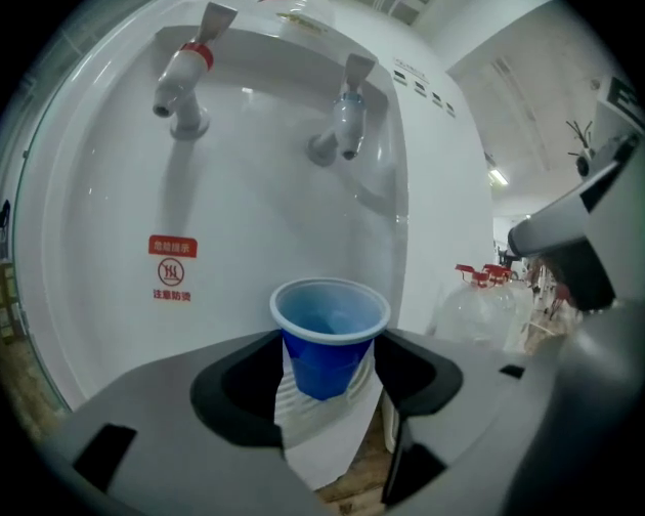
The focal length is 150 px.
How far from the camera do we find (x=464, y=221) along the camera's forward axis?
0.559 m

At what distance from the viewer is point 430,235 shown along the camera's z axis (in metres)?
0.506

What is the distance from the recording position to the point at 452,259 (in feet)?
1.767

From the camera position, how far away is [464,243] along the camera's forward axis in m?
0.561

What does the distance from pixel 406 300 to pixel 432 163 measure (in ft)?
1.864

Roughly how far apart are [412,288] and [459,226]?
0.390 m

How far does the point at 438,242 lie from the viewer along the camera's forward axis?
0.517 metres

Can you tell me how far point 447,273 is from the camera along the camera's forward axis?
53.3 cm

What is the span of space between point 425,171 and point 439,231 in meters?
0.246

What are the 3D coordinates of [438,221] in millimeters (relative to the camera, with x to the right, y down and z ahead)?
(458, -143, 516)

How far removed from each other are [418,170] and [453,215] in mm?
257

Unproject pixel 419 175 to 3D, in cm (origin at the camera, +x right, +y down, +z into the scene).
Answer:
(36.5, -31.1, 48.5)

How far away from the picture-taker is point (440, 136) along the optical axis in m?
0.514

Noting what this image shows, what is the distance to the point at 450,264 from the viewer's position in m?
0.537
